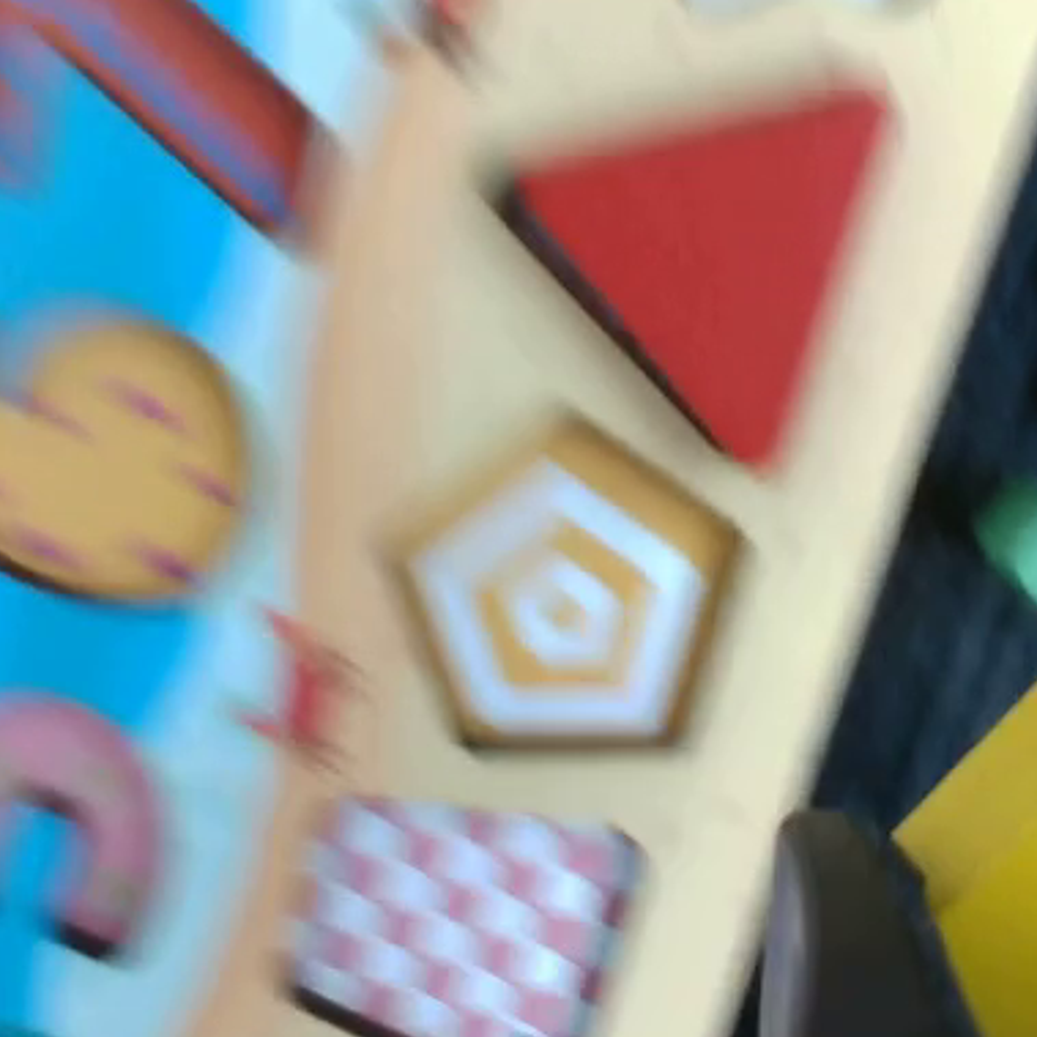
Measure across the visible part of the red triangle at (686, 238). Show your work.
True size ≈ 3.1 cm
Endpoints: (513, 180), (832, 287)
Apparent size = √((832 − 513)² + (287 − 180)²) = 336 px
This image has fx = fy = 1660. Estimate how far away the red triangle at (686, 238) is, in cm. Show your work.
Depth = focal length × true size ÷ apparent size = 1660 × 3.1 ÷ 336 = 15.3 cm
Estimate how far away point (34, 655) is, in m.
0.167
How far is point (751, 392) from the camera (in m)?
0.156
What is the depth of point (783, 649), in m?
0.166
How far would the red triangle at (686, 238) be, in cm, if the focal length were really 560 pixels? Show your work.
Depth = focal length × true size ÷ apparent size = 560 × 3.1 ÷ 336 = 5.2 cm
